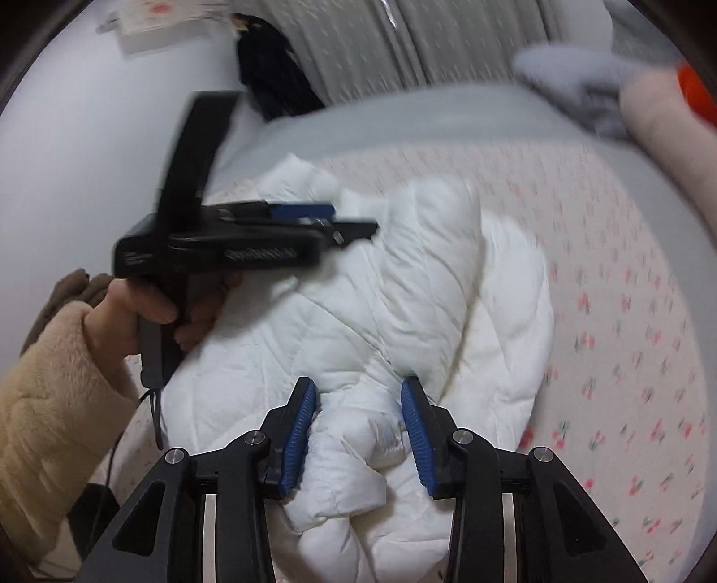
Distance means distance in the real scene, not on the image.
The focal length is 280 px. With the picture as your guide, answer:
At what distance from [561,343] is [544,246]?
0.345 ft

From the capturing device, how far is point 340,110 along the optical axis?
941mm

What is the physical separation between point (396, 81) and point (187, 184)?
7.627 feet

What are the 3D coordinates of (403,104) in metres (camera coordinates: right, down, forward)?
(0.151, -0.699, 0.717)

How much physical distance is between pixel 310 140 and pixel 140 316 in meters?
0.739

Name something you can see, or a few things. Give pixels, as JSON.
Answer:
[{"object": "cream fleece sleeve", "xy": [44, 404]}]

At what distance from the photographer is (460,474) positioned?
66 millimetres

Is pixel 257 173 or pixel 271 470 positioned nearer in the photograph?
pixel 271 470

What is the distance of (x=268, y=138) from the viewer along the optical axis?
3.323 feet

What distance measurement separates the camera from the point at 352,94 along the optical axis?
5.764 feet

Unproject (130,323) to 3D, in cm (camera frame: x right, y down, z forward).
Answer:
(-17.7, 0.8, 15.8)

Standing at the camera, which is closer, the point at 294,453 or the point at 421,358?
the point at 294,453

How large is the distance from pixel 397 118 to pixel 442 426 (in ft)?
2.512

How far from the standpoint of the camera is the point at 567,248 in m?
0.204

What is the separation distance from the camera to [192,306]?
0.175m

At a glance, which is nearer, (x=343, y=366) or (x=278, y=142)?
(x=343, y=366)

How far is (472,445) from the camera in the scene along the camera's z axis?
0.234 ft

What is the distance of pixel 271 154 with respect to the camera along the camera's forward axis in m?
0.748
